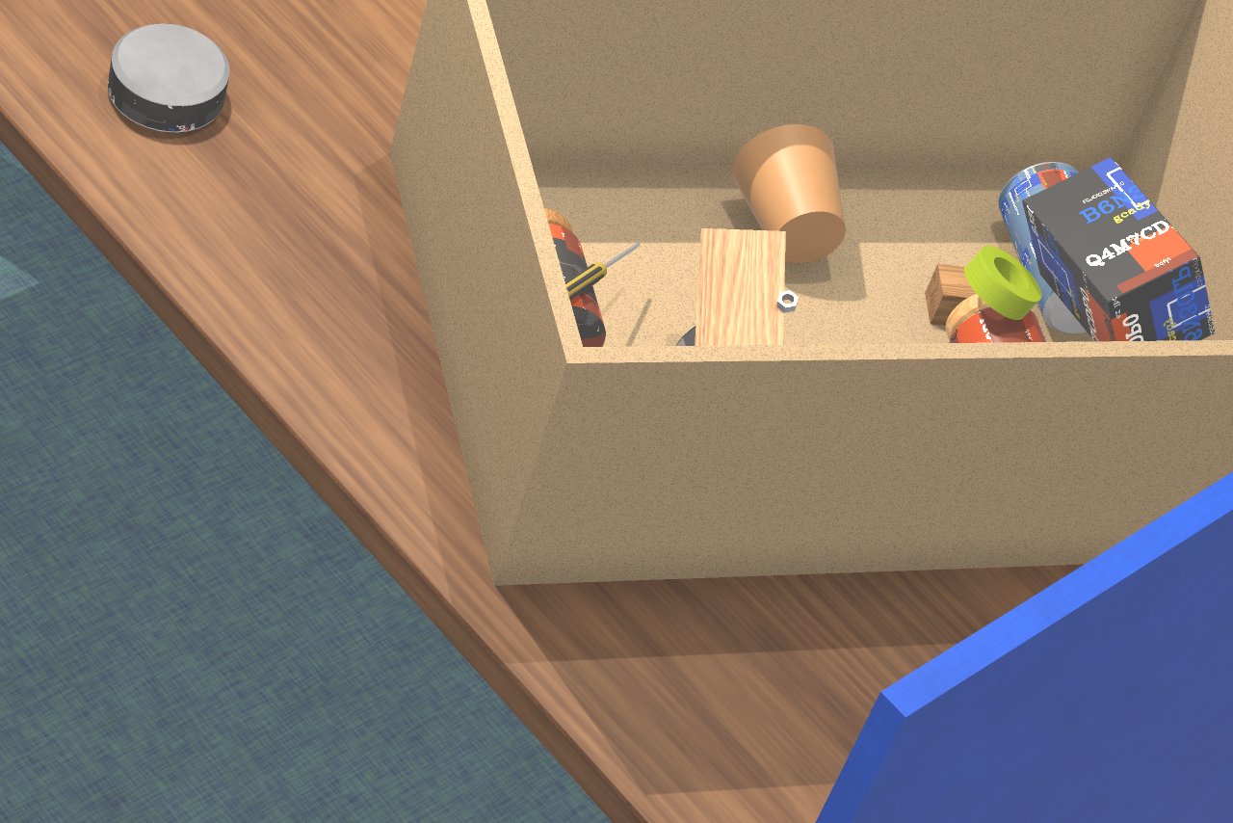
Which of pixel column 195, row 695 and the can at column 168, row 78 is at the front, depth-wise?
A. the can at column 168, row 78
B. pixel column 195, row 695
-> A
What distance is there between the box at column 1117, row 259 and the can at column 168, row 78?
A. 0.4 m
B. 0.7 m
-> B
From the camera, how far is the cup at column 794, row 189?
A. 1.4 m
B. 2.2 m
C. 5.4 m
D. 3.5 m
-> B
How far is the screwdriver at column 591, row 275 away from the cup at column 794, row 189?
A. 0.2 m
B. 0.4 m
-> A
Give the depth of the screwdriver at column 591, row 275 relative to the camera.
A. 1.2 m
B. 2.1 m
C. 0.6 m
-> B
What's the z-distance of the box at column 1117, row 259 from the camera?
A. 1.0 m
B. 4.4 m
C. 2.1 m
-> C
